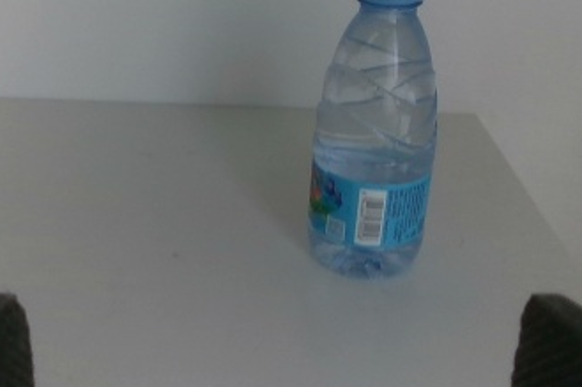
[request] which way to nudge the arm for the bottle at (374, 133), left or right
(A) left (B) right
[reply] B
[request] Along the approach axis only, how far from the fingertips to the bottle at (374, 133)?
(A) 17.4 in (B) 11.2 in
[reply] B
